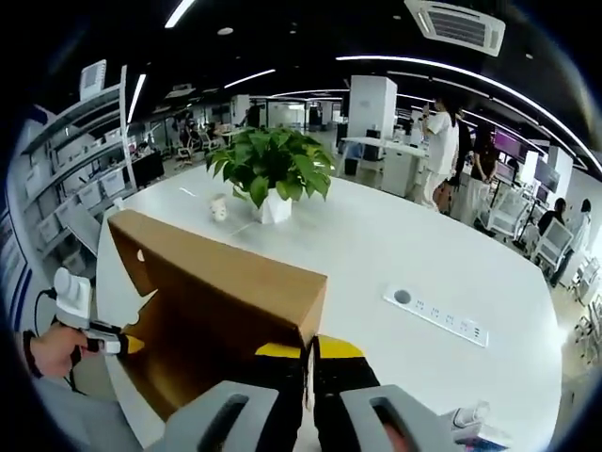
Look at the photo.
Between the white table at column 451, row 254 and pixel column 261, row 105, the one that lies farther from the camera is pixel column 261, row 105.
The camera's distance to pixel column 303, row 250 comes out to 529mm.
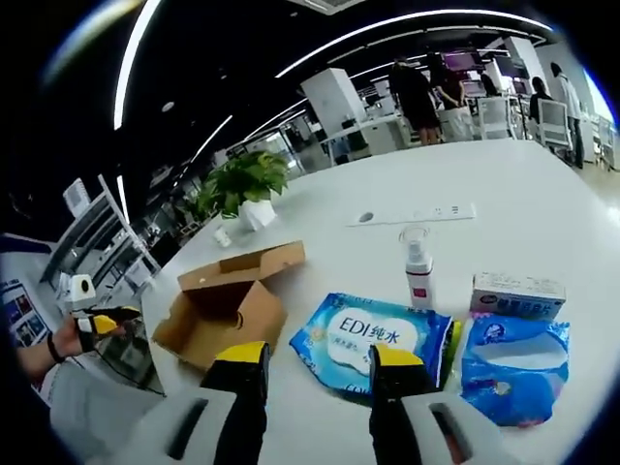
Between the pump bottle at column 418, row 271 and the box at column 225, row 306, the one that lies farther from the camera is the box.
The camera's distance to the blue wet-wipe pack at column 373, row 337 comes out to 206mm.
